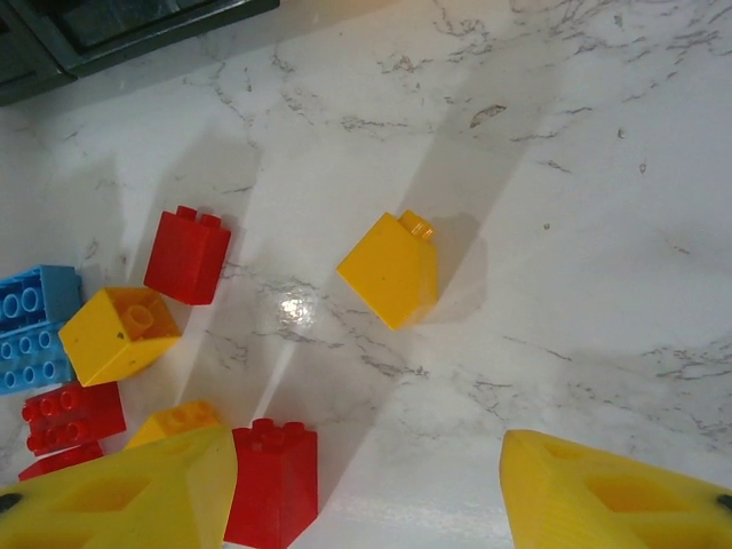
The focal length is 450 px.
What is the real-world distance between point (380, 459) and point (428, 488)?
0.074 feet

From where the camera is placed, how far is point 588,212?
16.3cm

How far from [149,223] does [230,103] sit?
3.06 inches

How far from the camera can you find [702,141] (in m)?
0.151

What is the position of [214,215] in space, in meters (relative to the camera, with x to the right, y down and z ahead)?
(-0.076, -0.031, 0.225)

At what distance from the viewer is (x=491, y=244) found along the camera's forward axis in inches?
6.91

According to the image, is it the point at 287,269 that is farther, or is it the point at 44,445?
the point at 44,445

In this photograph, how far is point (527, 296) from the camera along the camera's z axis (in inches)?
6.69

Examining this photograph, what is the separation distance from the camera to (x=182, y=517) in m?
0.070

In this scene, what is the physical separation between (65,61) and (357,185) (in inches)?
6.28

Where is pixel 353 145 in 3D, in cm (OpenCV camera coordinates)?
(-0.5, -5.8, 19.8)

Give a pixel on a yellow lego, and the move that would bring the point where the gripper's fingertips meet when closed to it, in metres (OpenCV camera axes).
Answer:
[391, 269], offset (0.008, -0.039, 0.064)

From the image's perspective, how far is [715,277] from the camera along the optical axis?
149mm

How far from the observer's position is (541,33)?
0.560ft

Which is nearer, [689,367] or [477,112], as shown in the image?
[689,367]

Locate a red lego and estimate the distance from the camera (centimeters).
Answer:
(272, 482), 17.2 centimeters

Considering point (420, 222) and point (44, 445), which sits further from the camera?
point (44, 445)

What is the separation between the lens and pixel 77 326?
0.214m
